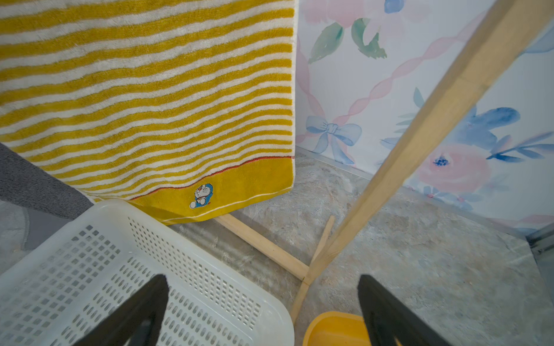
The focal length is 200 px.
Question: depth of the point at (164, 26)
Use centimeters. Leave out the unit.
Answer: 18.0

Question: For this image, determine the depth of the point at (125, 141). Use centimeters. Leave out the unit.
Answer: 23.7

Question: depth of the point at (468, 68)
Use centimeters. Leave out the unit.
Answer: 8.9

